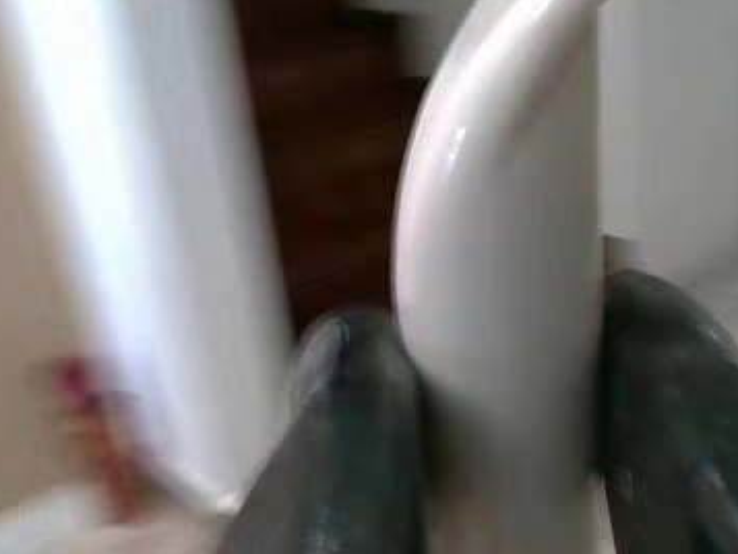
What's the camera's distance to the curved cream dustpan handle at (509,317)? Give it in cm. 7.7 cm
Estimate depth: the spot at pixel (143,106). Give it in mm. 1052 mm
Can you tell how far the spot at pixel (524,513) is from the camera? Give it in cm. 8.5 cm
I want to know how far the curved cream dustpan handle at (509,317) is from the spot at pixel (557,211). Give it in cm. 1.0 cm
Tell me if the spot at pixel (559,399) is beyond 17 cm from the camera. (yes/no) no
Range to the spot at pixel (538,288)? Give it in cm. 7.7 cm
